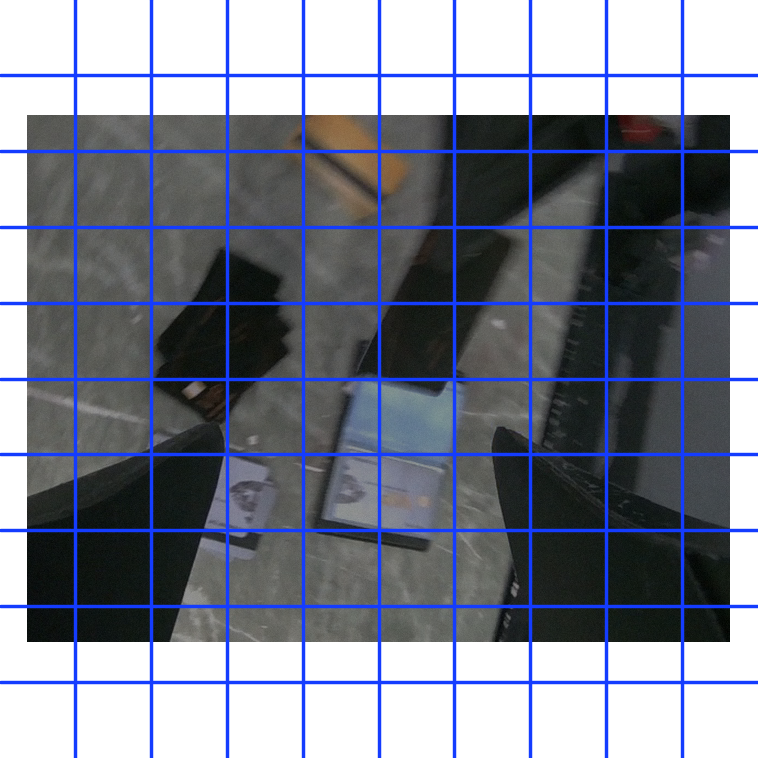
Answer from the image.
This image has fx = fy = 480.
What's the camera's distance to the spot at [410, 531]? 0.391 metres
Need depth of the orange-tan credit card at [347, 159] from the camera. 0.389 metres
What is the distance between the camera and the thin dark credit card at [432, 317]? 0.213 metres
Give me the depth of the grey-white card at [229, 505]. 0.345 metres
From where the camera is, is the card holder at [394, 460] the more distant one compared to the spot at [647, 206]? no
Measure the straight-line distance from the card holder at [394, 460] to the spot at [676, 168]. 0.380 metres
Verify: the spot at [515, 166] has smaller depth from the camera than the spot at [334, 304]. yes
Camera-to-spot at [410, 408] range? 0.399 metres
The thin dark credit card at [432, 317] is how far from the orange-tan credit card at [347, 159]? 0.238 metres
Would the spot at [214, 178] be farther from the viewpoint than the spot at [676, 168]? no
